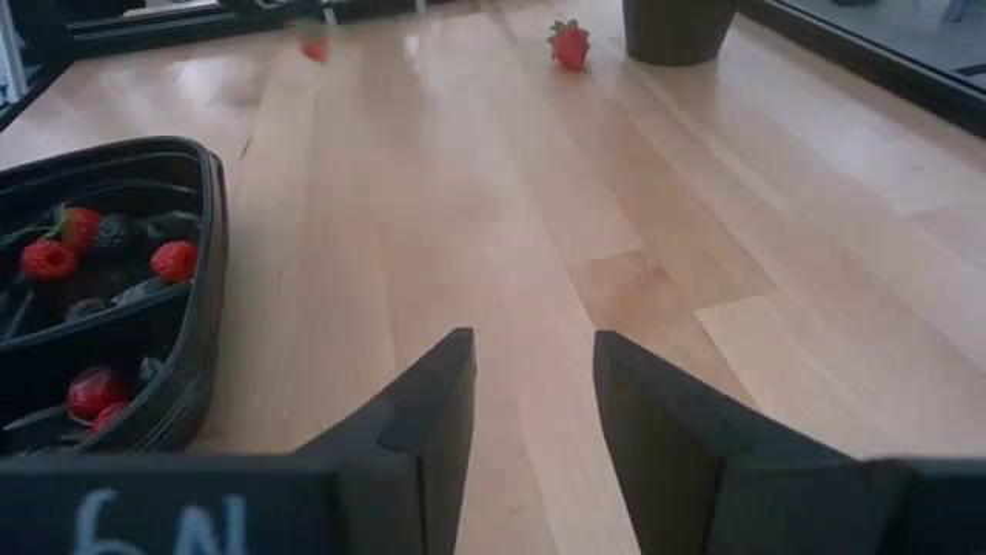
> can u tell if the red berry near (46, 255) is left or right of gripper
Left!
> Looking at the wrist camera feed, what's the up/down separation between the plant pot near (675, 30) and the gripper's pointing line?
Move 10.2 cm up.
> Fingertips to the red raspberry near (80, 222), what's the distance?
My estimate: 30.9 cm.
> If I wanted my jaws lined up with the plant pot near (675, 30), how far would I slide sideways?
13.6 cm right, more or less.
> How far off is the red berry near (46, 255) from whoever took this picture?
Roughly 27.4 cm from the viewpoint.
> how far is the plant pot near (675, 30) in front of gripper along the direction its pointing
35.0 cm forward.
